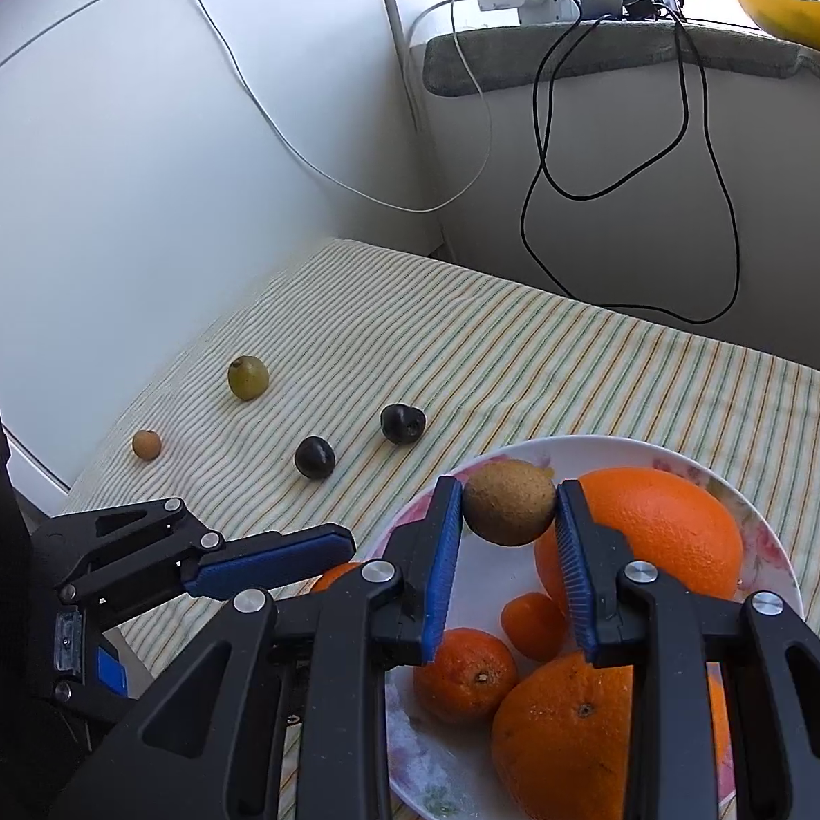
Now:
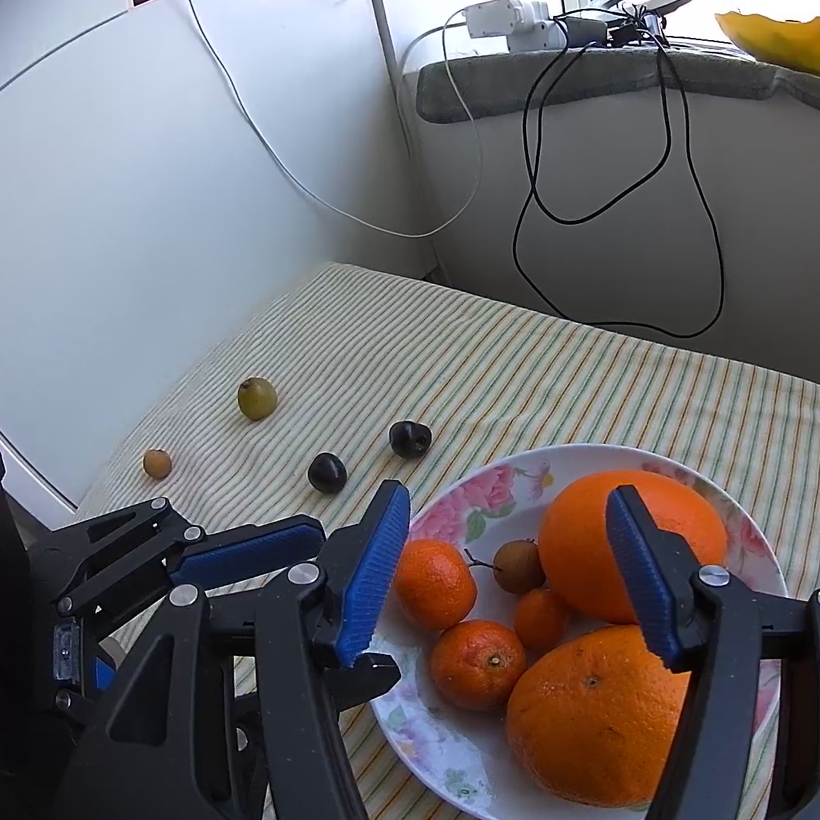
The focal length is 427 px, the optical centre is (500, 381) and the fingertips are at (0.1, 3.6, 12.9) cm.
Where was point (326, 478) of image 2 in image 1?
[313, 463]
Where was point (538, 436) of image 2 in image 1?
[539, 424]
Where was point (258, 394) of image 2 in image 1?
[249, 373]
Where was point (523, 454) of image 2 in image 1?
[522, 444]
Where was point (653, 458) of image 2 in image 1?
[664, 454]
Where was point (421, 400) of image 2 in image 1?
[417, 382]
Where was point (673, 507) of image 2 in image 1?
[684, 511]
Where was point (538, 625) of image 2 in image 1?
[531, 635]
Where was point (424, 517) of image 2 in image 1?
[412, 509]
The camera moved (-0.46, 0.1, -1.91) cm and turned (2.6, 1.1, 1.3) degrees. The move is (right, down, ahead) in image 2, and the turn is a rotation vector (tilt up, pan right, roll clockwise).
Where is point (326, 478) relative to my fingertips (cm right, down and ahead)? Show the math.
Match in image 1: (313, 463)
Lens distortion: large, but it has little effect on this depth
With the camera's turn undone = (313, 463) rotated by (-2.6, -1.1, -1.3) degrees = (303, 489)
Disparity in x = 303 − 326 = -23 px
Pixels from centre = 303 − 500 = -197 px
Depth = (focal length × move right − pixels from centre × move ahead) / disparity = (427 × (-0.46) − (-197) × (-1.91)) / (-23) = (-196.42 − 376.27) / (-23) = -572.69 / (-23) = 24.9 cm
Right of the camera ≈ -11.0 cm
Down from the camera ≈ 6.1 cm
Offset = (right, down, depth) − fingertips = (-11.0, 6.1, 24.9) − (0.1, 3.6, 12.9) = (-11.1, 2.5, 12.0) cm
Between the fingers? no
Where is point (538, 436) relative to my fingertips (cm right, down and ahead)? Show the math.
Match in image 1: (539, 424)
Lens distortion: small
With the camera's turn undone = (539, 424) rotated by (-2.6, -1.1, -1.3) degrees = (532, 443)
Disparity in y = 443 − 436 = 7 px, too small to triangulate
Depth by eye ≈ 25.4 cm
Right of the camera = (x − centre x) × depth / focal length = (538 − 500) × 25.4 / 427 = 2.3 cm
Down from the camera = (y − centre y) × depth / focal length = (436 − 381) × 25.4 / 427 = 3.3 cm
Offset = (right, down, depth) − fingertips = (2.3, 3.3, 25.4) − (0.1, 3.6, 12.9) = (2.2, -0.3, 12.5) cm
Between the fingers? no
